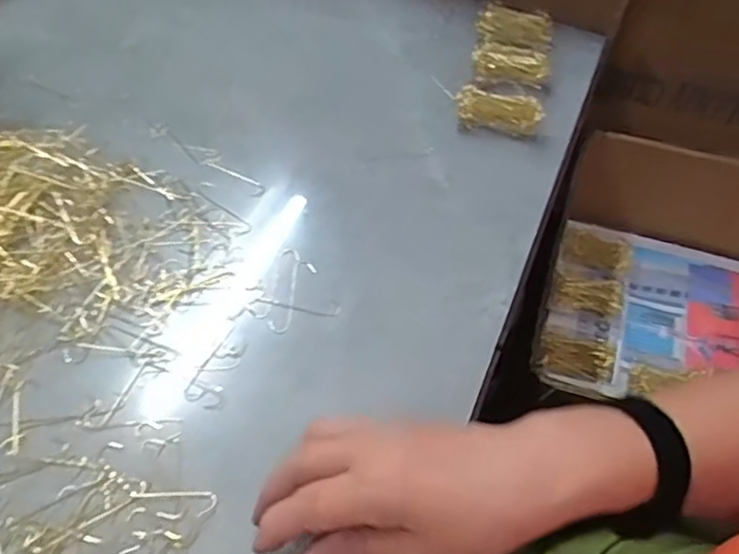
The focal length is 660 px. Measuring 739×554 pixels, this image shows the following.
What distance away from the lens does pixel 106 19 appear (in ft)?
2.178

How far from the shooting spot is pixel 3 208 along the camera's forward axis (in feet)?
1.526

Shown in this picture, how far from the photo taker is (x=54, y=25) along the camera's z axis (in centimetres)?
65.2

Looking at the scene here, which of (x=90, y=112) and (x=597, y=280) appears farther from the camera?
(x=597, y=280)

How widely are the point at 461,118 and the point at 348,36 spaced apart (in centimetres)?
14.0

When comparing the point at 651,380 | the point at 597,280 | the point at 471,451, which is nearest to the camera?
the point at 471,451

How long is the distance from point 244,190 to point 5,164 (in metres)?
0.173

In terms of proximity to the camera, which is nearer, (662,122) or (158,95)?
(158,95)

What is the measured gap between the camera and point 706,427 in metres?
0.341

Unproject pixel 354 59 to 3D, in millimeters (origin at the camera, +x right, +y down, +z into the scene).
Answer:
(-14, -200, 609)

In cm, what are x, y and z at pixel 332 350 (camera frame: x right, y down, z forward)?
(-2.4, 4.9, 44.2)

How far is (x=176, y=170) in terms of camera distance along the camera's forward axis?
1.765ft

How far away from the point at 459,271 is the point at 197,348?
0.638 ft

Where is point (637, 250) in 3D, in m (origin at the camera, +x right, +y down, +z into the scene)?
(0.314, -0.031, 0.778)

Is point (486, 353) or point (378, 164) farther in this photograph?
point (378, 164)

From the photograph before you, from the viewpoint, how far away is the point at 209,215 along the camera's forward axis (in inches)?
20.02

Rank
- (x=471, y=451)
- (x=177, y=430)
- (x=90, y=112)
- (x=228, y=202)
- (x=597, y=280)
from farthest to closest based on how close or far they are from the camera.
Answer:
(x=597, y=280) → (x=90, y=112) → (x=228, y=202) → (x=177, y=430) → (x=471, y=451)

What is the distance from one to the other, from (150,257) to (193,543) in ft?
0.680

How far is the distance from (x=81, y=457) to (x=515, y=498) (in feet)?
0.812

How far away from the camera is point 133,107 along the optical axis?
0.572 meters

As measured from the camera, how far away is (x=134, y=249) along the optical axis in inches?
19.05

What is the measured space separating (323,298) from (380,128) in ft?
0.620

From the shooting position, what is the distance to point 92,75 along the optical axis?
1.986 feet
